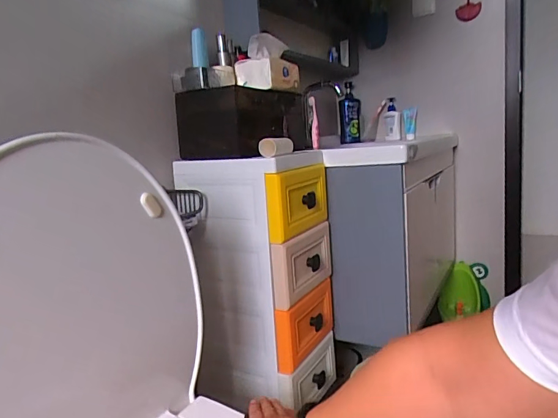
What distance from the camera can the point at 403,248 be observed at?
42.76 inches

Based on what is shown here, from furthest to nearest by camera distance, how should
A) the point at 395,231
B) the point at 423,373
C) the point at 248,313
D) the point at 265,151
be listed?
the point at 395,231 > the point at 248,313 > the point at 265,151 > the point at 423,373

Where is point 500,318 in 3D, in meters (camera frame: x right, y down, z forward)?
(0.171, 0.084, 0.317)

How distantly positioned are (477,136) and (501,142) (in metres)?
0.11

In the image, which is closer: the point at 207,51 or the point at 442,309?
the point at 207,51

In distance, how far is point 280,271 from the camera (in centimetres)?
88.0

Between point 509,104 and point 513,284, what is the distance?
722 millimetres

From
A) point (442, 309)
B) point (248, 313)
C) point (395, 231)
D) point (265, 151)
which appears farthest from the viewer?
point (442, 309)

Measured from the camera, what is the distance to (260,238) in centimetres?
90.2

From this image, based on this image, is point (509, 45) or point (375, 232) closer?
point (375, 232)

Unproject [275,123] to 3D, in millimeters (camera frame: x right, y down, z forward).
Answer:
(-11, -231, 1103)

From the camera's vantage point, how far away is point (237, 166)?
2.873 ft

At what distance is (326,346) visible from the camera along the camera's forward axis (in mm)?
1048

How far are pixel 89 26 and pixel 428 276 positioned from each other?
1.42 m

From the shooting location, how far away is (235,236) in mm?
913

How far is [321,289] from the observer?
1024 millimetres

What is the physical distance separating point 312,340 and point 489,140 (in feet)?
3.81

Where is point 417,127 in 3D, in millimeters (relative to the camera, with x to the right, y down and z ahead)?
(576, -339, 1708)

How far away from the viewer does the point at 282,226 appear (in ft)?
2.87

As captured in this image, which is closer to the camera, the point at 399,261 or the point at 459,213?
the point at 399,261

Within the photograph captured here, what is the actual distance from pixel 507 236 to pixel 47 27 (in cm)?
178.2

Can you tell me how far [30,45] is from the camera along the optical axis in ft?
2.61

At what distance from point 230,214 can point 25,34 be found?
52.5cm
